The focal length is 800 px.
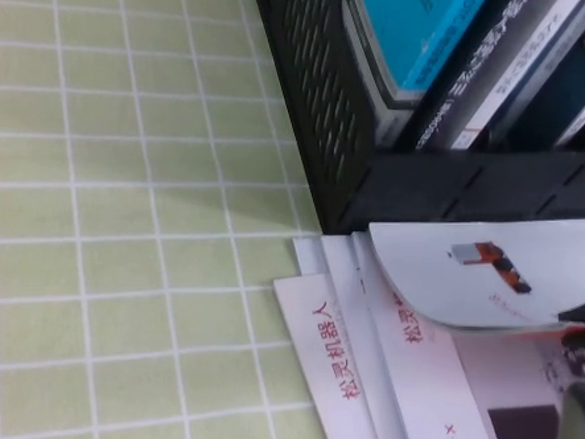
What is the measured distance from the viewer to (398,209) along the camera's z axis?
0.546 m

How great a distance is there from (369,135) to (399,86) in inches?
1.73

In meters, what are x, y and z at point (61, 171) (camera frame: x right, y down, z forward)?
(-0.150, -0.031, 0.529)

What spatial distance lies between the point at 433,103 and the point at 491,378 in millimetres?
183

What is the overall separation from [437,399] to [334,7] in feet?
0.875

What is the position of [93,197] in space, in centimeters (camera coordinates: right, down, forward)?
(-12.8, -1.4, 52.3)

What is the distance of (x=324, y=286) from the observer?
52.9 centimetres

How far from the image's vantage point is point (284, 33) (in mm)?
633

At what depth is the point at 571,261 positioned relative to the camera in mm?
595

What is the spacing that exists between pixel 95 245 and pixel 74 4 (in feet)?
0.716

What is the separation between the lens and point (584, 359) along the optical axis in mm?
547

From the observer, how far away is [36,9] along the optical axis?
60.8 centimetres

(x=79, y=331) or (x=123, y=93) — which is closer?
(x=79, y=331)

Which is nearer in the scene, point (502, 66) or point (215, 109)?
point (502, 66)

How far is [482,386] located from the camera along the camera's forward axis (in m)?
0.512

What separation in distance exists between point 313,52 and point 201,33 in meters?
0.113

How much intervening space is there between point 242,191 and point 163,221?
64 millimetres

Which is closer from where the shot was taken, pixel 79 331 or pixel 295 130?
pixel 79 331

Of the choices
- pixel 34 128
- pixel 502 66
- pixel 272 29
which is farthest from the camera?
pixel 272 29

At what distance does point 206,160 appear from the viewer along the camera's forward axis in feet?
1.867

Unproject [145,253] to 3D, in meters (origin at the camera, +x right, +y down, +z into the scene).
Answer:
(-0.092, 0.021, 0.510)

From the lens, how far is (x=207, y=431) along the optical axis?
0.453 m

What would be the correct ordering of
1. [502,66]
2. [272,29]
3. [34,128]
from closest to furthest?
[502,66], [34,128], [272,29]
